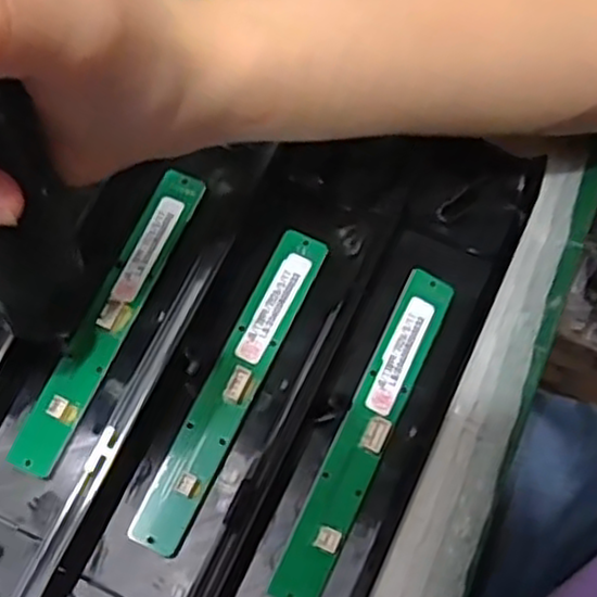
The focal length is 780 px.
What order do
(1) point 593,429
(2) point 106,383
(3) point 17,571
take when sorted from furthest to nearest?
1. (1) point 593,429
2. (2) point 106,383
3. (3) point 17,571

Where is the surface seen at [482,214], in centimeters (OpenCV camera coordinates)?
(7.6, -3.4, 34.4)

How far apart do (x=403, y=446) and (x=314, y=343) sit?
5.3cm

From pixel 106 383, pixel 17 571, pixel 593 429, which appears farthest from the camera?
pixel 593 429

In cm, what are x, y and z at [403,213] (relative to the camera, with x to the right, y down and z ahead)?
(4.3, -3.5, 33.9)

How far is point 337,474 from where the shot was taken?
0.288 m

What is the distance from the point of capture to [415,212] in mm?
341

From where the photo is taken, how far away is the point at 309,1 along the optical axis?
0.776 ft

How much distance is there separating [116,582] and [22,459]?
5.9cm

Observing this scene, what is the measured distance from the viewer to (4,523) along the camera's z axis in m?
0.285

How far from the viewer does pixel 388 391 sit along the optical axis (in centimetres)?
30.3

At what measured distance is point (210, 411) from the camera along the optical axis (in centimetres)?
29.7

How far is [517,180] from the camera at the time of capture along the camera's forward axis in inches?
13.76

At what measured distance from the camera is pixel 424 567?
0.294 m

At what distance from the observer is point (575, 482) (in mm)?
478

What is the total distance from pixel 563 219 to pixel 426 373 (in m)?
0.097

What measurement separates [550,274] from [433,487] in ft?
0.342

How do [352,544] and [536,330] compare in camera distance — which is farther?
[536,330]

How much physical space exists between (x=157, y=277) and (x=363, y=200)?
0.303 feet

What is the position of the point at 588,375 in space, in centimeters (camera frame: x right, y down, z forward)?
(36.1, 9.9, 102.2)

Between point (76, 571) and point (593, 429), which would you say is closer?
point (76, 571)

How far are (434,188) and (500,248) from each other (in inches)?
1.47

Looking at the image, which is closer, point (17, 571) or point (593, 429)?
point (17, 571)
